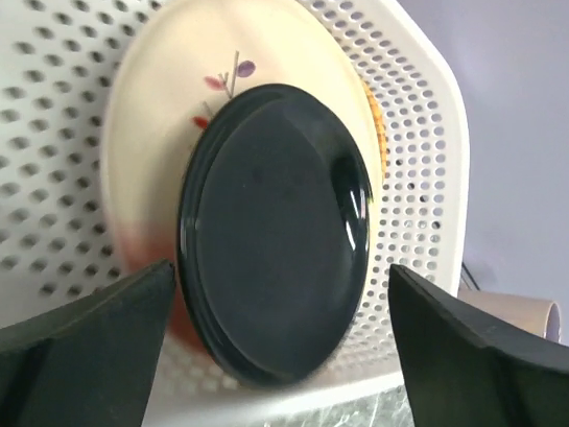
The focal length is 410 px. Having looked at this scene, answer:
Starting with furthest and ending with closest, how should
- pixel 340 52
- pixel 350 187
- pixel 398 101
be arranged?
pixel 398 101, pixel 340 52, pixel 350 187

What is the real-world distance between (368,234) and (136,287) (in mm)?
173

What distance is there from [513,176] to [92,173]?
0.362 meters

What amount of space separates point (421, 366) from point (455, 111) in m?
0.275

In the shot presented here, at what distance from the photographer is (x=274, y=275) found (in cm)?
20.5

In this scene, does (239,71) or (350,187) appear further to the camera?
(350,187)

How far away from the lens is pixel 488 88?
0.319m

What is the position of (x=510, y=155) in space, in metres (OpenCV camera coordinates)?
(0.205, -0.053, 0.365)

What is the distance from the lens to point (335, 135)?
0.234 metres

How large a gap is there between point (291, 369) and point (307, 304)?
0.115 ft

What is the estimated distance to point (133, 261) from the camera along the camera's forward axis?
0.170m

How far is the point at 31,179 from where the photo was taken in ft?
0.625

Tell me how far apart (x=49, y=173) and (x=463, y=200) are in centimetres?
29.8

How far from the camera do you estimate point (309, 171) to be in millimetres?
226

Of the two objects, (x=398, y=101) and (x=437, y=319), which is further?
(x=398, y=101)

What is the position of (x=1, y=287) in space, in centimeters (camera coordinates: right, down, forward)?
(-12.5, 3.3, 18.2)

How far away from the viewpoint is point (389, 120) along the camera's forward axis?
352mm

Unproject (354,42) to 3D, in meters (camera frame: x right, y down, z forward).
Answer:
(0.049, -0.119, 0.284)

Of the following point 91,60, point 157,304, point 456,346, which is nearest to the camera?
point 456,346

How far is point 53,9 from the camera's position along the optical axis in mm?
196

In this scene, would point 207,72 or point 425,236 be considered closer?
point 207,72

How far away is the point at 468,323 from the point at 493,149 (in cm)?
33.0

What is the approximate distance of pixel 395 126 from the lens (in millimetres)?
354
